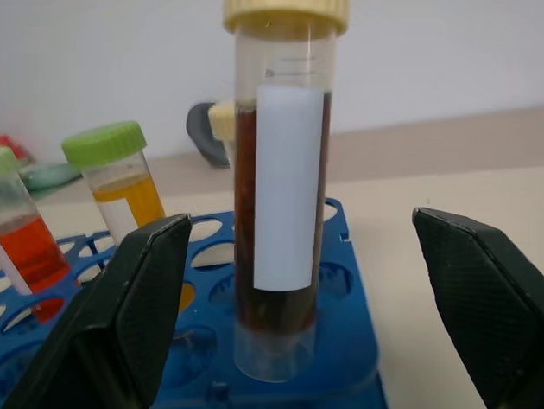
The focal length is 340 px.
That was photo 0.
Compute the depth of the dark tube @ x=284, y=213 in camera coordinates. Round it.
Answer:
About 9 cm.
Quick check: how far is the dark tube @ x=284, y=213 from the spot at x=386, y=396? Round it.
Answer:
About 8 cm, straight-line.
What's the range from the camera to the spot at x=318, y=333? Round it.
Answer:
Looks like 11 cm.
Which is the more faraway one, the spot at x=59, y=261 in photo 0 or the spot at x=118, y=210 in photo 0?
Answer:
The spot at x=59, y=261 in photo 0 sits farther back.
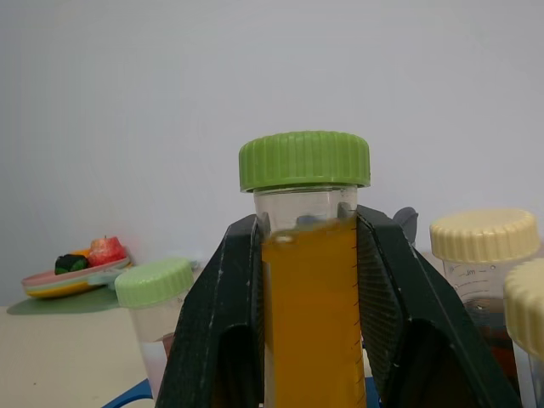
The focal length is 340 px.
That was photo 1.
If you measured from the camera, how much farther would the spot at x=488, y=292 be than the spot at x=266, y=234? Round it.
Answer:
The spot at x=488, y=292 is farther by 5 cm.
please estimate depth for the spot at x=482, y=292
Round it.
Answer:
Close to 13 cm.
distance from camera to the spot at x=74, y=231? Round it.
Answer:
Around 82 cm.
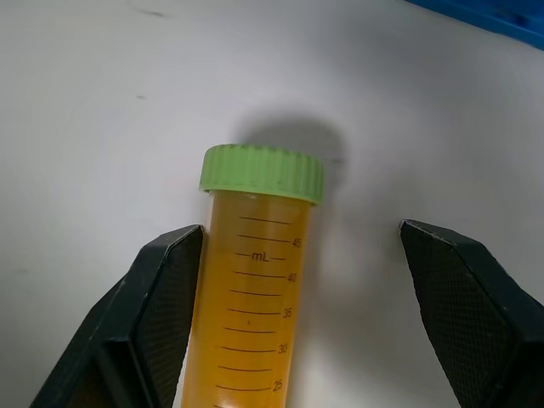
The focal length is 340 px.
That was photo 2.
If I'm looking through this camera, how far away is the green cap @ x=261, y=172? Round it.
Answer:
Approximately 9 cm.
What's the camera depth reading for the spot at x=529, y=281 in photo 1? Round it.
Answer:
11 cm from the camera.
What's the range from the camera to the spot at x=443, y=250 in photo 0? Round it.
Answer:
8 cm.
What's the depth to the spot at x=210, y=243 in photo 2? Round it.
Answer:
Depth: 9 cm.
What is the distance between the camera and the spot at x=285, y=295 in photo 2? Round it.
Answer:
Depth: 9 cm.
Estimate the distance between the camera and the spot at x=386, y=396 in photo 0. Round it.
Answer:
The depth is 12 cm.
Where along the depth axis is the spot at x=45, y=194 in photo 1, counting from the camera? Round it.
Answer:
It's about 84 cm away.
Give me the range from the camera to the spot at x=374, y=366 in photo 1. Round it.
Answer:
Roughly 7 cm from the viewpoint.
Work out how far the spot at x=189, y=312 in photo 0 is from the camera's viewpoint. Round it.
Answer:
That's 14 cm.
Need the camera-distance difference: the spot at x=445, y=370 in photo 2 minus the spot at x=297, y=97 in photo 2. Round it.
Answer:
Looks like -4 cm.
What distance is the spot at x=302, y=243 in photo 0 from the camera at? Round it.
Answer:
The depth is 10 cm.
